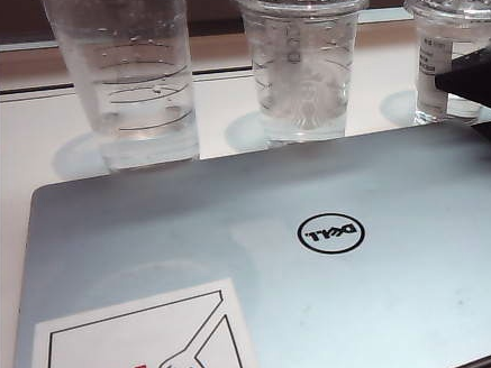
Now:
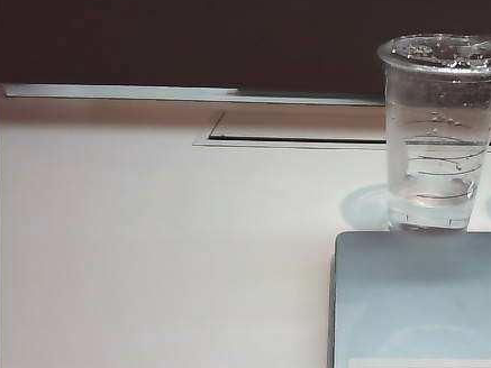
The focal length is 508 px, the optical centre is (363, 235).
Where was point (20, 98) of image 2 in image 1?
out of view
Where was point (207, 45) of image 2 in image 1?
out of view
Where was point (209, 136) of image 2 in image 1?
out of view
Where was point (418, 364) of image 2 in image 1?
[123, 308]
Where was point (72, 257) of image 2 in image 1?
out of view
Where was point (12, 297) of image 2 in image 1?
out of view
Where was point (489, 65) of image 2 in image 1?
out of view
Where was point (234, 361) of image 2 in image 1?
out of view
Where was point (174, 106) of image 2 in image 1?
out of view
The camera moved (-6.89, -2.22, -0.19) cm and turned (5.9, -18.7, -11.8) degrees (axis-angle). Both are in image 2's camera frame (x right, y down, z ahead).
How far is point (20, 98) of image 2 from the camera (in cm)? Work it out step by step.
Same point in image 1: out of view, so can't triangulate
Depth by eye ≈ 70.1 cm
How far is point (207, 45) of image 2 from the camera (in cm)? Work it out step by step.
Same point in image 1: out of view, so can't triangulate
Depth by eye ≈ 68.0 cm
